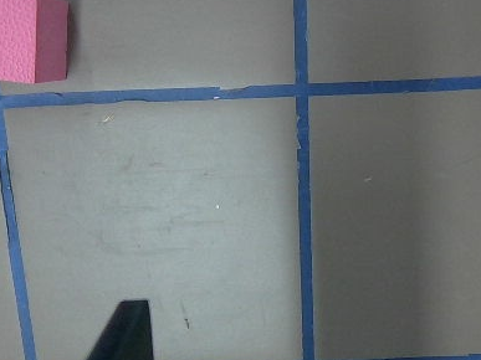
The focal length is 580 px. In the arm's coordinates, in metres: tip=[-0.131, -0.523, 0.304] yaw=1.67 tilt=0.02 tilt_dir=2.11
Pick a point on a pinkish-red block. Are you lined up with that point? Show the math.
Pinkish-red block: at (5, 31)
Where the gripper would land: (301, 140)
Offset right in the picture ≈ -0.195 m
Offset up in the picture ≈ 0.087 m
Picture right, in the arm's axes = (cos(yaw), sin(yaw)) = (cos(1.67), sin(1.67)) = (-0.099, 0.995)
Picture up, in the arm's axes = (-sin(yaw), cos(yaw)) = (-0.995, -0.099)
Move = offset right × picture right + offset up × picture up = -0.195 × (-0.099, 0.995) + 0.087 × (-0.995, -0.099) = (-0.067, -0.203) m
Goal = tip + move = (-0.131, -0.523) + (-0.067, -0.203) = (-0.198, -0.726) m
Distance to move = √((-0.067)² + (-0.203)²) = 0.214 m
Lined up (within 0.02 m)? 0.214 ≥ 0.02, so no
